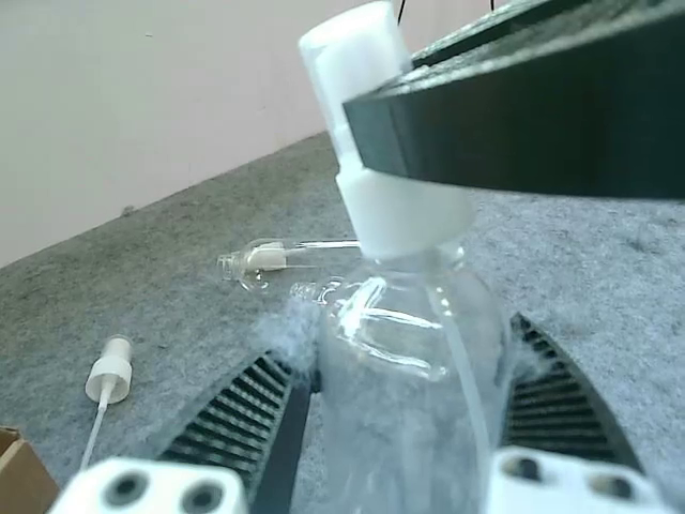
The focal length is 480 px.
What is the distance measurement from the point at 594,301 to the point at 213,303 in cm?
26.0

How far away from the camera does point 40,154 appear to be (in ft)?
1.37

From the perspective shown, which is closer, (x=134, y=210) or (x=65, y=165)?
(x=65, y=165)

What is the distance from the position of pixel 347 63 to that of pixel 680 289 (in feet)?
1.04

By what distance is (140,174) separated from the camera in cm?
48.4

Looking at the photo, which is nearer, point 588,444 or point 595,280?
point 588,444

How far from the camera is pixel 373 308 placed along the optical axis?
11.0 cm

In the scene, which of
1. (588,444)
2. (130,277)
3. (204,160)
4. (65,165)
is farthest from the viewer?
(204,160)

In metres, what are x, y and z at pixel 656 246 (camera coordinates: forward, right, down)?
(0.357, 0.232, -0.007)

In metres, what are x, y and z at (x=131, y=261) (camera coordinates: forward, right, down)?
(0.409, -0.178, 0.005)

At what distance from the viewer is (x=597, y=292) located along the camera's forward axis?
0.32m

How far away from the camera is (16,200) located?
41.5 cm

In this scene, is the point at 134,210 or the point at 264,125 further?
the point at 264,125

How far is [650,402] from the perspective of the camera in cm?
24.6

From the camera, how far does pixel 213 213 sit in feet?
1.54

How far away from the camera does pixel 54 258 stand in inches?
16.72

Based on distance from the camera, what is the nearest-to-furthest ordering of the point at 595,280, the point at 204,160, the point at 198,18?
the point at 595,280
the point at 198,18
the point at 204,160

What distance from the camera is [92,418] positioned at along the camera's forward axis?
0.893 ft

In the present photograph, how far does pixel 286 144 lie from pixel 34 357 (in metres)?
0.38

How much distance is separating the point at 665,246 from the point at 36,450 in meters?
0.43

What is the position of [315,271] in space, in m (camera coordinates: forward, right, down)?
(0.372, -0.020, 0.012)

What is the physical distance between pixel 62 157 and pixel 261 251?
0.21 meters
